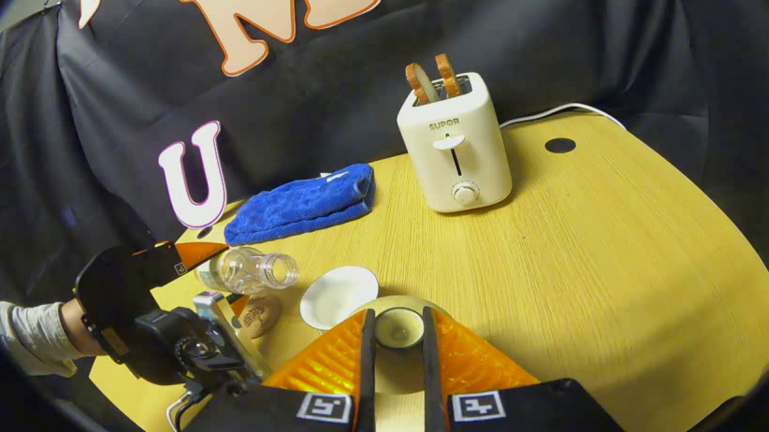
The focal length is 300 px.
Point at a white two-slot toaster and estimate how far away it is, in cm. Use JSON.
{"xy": [449, 125], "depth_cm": 34.8}
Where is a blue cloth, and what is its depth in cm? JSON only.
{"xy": [320, 203], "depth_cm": 52.5}
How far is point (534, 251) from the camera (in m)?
0.311
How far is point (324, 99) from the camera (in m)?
0.638
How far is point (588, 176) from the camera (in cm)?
38.4
